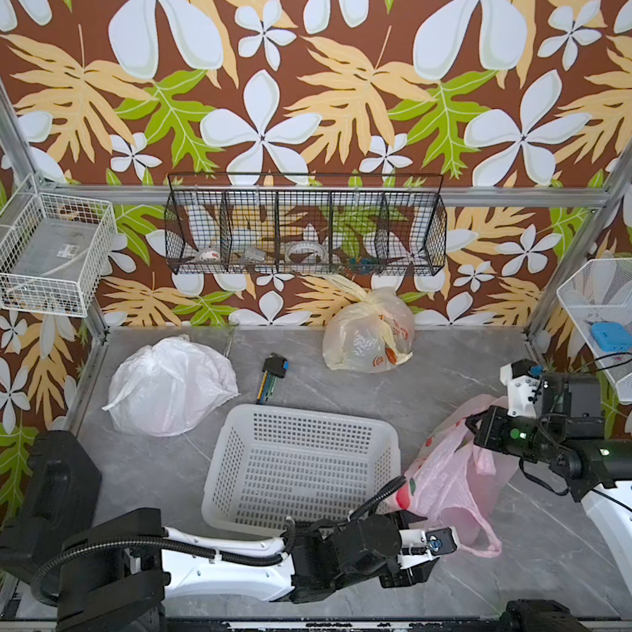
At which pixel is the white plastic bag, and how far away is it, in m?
(193, 382), 0.966 m
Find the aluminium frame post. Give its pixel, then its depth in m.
(582, 252), 1.048 m
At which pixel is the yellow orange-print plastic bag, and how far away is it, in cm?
(373, 334), 106.8 cm
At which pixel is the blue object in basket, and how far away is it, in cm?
(611, 336), 84.7 cm
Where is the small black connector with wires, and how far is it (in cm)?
(274, 368), 112.4 cm
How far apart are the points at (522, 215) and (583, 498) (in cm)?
71.5
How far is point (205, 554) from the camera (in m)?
0.484
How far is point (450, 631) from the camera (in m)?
0.777
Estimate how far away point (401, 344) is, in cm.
112.2
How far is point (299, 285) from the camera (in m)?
1.155
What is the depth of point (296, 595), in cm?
56.5
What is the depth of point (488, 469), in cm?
71.9
